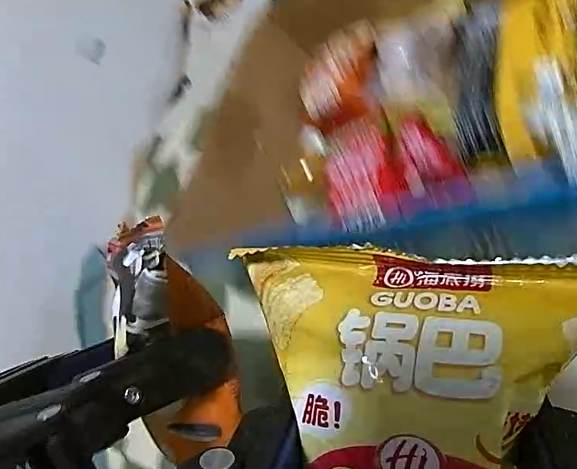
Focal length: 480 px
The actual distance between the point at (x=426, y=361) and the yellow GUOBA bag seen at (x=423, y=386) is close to 0.005 metres.
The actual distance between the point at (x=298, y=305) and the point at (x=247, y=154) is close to 0.329 metres.
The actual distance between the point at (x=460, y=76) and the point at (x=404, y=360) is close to 0.307 metres.
